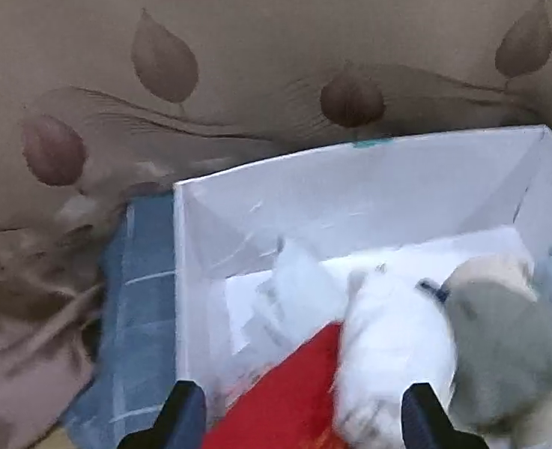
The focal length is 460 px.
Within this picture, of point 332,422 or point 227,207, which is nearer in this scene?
point 332,422

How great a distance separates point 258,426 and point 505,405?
0.132 meters

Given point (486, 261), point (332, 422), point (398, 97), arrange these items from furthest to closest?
point (398, 97) → point (486, 261) → point (332, 422)

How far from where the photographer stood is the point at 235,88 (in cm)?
36.4

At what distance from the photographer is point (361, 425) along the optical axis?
0.585 ft

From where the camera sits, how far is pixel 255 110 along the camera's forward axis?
0.387 m

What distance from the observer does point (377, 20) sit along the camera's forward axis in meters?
0.305

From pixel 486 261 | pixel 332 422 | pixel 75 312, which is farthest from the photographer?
pixel 75 312

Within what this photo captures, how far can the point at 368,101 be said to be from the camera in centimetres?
37.7

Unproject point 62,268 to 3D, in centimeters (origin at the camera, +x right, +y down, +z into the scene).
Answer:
(-25.5, 4.8, 50.7)

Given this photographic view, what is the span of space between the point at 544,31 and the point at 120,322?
0.425 m

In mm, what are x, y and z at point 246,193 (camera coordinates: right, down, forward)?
(-21, -22, 326)

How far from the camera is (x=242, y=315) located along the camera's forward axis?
0.358 meters

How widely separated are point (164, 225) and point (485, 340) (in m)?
0.318

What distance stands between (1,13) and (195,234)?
227 millimetres

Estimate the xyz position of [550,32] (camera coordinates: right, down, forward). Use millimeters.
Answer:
(217, -161, 302)

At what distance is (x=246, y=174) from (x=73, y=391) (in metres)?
0.406

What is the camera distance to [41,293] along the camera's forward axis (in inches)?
20.66

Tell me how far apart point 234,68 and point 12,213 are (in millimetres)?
264

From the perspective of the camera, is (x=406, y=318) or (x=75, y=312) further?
(x=75, y=312)

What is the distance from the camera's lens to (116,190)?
1.535 feet

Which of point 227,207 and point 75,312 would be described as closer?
point 227,207

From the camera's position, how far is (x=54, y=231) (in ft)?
1.504
